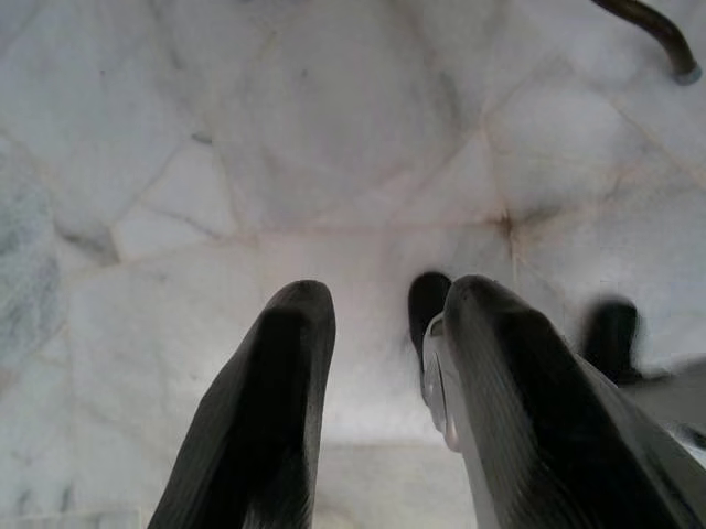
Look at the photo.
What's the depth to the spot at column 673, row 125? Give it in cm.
60.9 cm

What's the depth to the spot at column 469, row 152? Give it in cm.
63.1 cm

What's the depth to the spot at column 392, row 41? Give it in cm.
63.5 cm

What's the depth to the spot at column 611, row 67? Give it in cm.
61.4 cm

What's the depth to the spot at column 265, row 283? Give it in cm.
66.0 cm

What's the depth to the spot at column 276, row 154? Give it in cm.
65.1 cm

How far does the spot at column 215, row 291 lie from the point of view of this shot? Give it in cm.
66.8 cm

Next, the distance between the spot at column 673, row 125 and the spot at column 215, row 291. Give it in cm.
68.4 cm

